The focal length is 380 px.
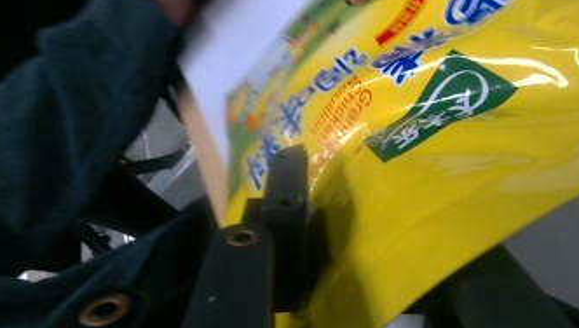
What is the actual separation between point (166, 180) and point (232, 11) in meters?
1.282

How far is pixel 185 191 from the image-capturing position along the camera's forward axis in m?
1.398

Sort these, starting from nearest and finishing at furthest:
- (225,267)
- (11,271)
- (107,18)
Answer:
(225,267)
(107,18)
(11,271)

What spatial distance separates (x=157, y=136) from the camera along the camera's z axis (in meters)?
1.645

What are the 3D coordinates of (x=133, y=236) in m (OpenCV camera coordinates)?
(-0.194, 0.090, 0.474)

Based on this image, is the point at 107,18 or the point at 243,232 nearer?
the point at 243,232

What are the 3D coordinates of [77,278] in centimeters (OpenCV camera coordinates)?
(-18.0, 9.7, 32.5)

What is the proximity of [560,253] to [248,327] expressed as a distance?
11.0 centimetres

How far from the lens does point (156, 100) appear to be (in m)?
0.324

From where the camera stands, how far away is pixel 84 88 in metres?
0.307

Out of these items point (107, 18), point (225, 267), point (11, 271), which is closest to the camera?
point (225, 267)

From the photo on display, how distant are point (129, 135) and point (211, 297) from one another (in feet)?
0.960

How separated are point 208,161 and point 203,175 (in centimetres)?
1.1

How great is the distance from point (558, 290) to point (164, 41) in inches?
11.77

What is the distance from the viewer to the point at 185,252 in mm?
305

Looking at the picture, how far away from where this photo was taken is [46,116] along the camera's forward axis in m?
0.314

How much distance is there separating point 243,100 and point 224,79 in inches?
2.07

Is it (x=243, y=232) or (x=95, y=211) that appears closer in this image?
(x=243, y=232)

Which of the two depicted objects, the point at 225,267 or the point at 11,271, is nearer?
the point at 225,267

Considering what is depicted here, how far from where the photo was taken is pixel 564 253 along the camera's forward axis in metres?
0.116

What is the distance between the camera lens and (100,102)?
0.310 meters

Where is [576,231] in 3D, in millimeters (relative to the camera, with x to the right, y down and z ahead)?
(89, 21, 116)

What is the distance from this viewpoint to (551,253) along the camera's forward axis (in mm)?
118
